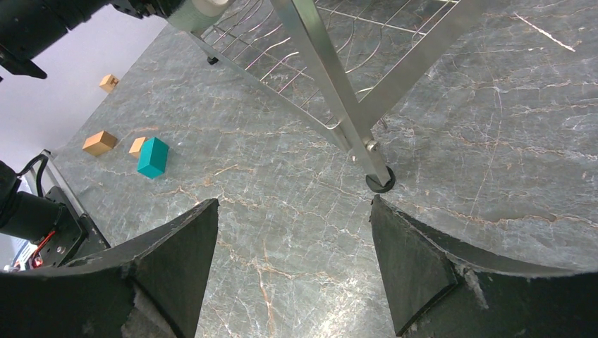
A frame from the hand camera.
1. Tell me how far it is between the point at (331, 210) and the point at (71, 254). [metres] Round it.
around 0.38 m
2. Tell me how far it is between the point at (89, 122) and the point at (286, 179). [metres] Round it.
around 0.56 m
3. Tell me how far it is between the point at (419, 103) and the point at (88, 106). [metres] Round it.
around 0.75 m
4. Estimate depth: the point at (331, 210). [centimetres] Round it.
around 26 cm
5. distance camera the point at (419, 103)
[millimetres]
around 275 mm
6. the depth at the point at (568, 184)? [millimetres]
around 193 mm
